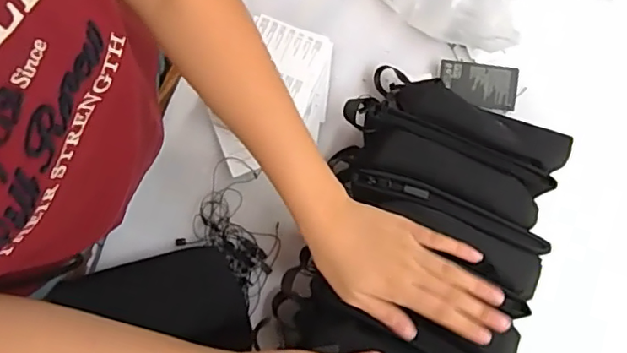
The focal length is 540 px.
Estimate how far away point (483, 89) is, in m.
0.612
